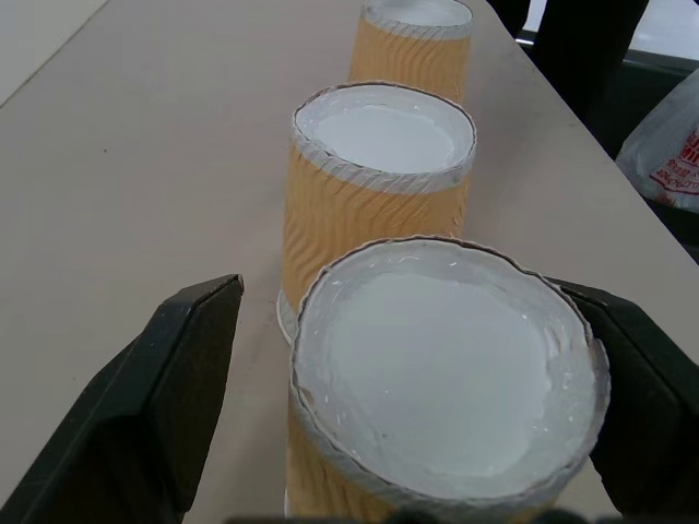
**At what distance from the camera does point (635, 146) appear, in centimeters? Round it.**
110 cm

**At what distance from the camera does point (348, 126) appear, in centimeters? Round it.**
12 cm

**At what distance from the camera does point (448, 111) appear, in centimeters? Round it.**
13 cm

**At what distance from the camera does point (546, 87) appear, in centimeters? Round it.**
34 cm

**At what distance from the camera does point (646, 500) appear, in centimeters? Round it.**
6 cm

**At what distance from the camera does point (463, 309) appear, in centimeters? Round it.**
8 cm

